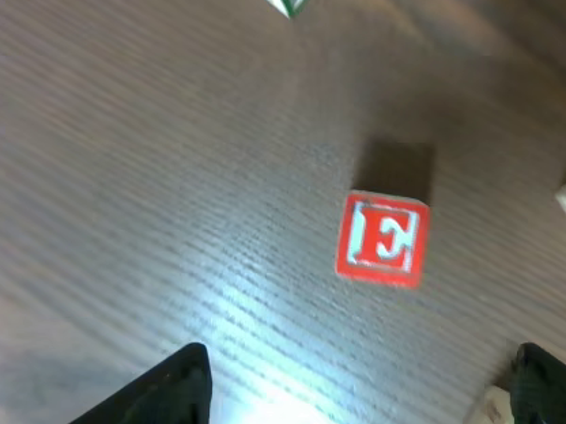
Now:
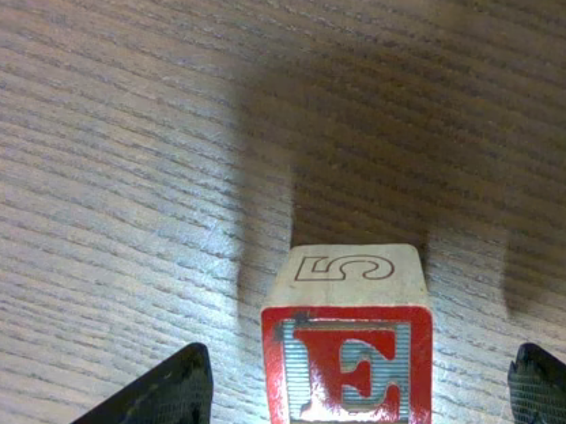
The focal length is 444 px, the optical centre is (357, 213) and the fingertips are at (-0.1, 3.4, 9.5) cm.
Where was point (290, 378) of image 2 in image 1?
[353, 236]
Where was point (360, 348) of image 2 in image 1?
[391, 223]
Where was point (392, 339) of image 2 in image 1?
[408, 220]
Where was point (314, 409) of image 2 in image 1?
[362, 256]
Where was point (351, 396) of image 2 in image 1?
[381, 251]
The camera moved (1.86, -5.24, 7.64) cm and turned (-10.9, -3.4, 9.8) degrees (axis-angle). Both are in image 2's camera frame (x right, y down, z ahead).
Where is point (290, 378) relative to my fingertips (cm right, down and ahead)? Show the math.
Match in image 1: (353, 236)
Lens distortion: small
With the camera's turn undone = (353, 236) rotated by (10.9, 3.4, -9.8) degrees = (376, 150)
Parallax in y = 150 - 378 = -228 px
Pixels from centre = 150 - 213 = -63 px
Depth = (focal length · move down - pixels from centre · move ahead) / parallax = (444 · (-5.24) - (-63) · 7.64) / (-228) = (-2326.56 - (-481.32)) / (-228) = -1845.24 / (-228) = 8.1 cm
Right of the camera = (x - centre x) · depth / focal length = (290 - 357) · 8.1 / 444 = -1.2 cm
Down from the camera = (y - centre y) · depth / focal length = (378 - 213) · 8.1 / 444 = 3.0 cm
Offset = (right, down, depth) - fingertips = (-1.2, 3.0, 8.1) - (-0.1, 3.4, 9.5) = (-1.1, -0.4, -1.4) cm
Between the fingers? yes
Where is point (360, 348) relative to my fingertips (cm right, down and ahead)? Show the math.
Match in image 1: (391, 223)
Lens distortion: small
With the camera's turn undone = (391, 223) rotated by (10.9, 3.4, -9.8) degrees = (412, 130)
Parallax in y = 130 - 348 = -218 px
Pixels from centre = 130 - 213 = -83 px
Depth = (focal length · move down - pixels from centre · move ahead) / parallax = (444 · (-5.24) - (-83) · 7.64) / (-218) = (-2326.56 - (-634.12)) / (-218) = -1692.44 / (-218) = 7.8 cm
Right of the camera = (x - centre x) · depth / focal length = (360 - 357) · 7.8 / 444 = 0.1 cm
Down from the camera = (y - centre y) · depth / focal length = (348 - 213) · 7.8 / 444 = 2.4 cm
Offset = (right, down, depth) - fingertips = (0.1, 2.4, 7.8) - (-0.1, 3.4, 9.5) = (0.2, -1.0, -1.7) cm
Between the fingers? maybe
